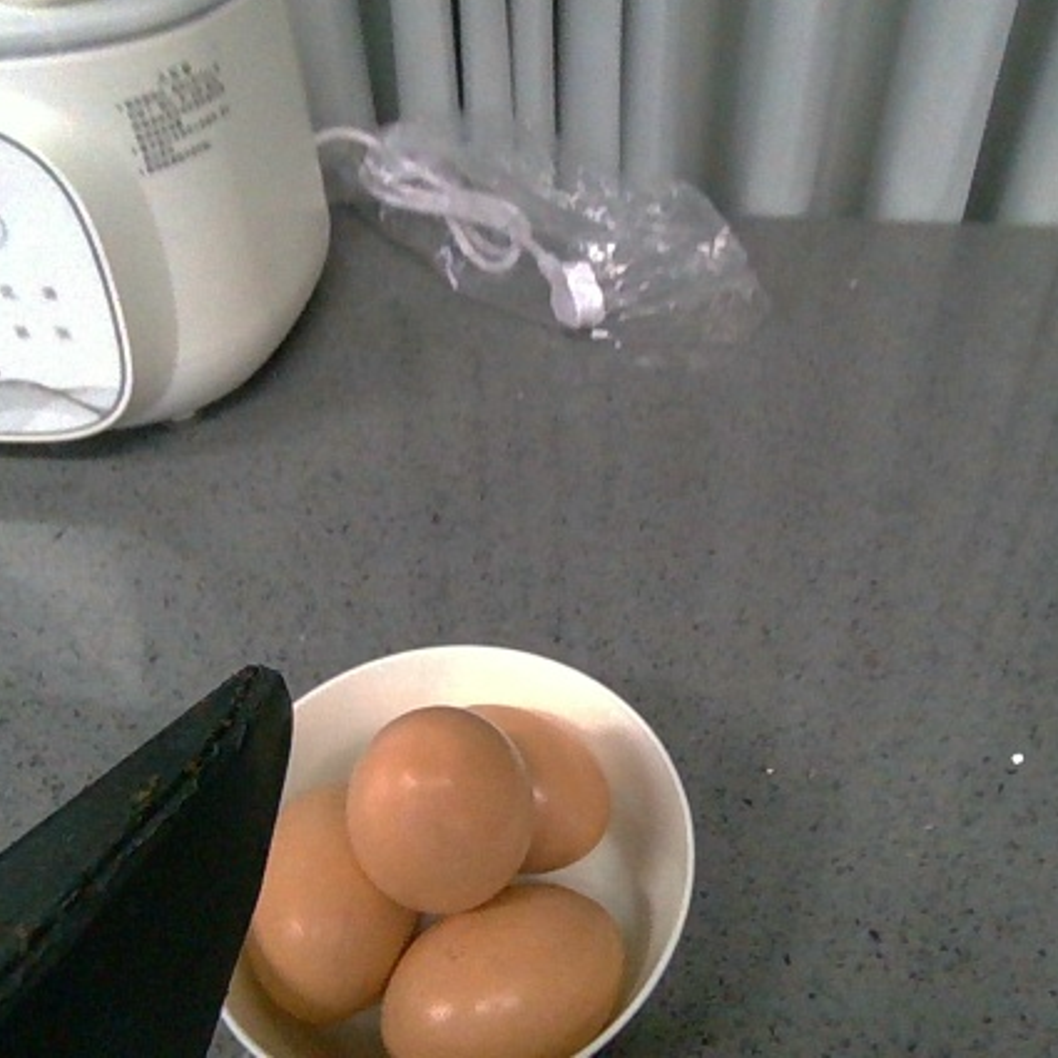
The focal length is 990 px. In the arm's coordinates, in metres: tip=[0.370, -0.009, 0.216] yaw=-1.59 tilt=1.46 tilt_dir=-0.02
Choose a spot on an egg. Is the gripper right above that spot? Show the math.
Egg: pixel (441, 807)
Spot straight below the gripper: below the picture
Gap right in the picture ≈ -0.041 m
Gap up in the picture ≈ 0.057 m
Picture right, in the arm's axes = (cos(yaw), sin(yaw)) = (cos(-1.59), sin(-1.59)) = (-0.019, -1.000)
Picture up, in the arm's axes = (-sin(yaw), cos(yaw)) = (1.000, -0.019)
Move = gap right × picture right + gap up × picture up = -0.041 × (-0.019, -1.000) + 0.057 × (1.000, -0.019) = (0.058, 0.040) m
Goal = tip + move = (0.370, -0.009) + (0.058, 0.040) = (0.428, 0.031) m
Distance to move = √(0.058² + 0.040²) = 0.070 m
Lined up (within 0.02 m)? 0.070 ≥ 0.02, so no
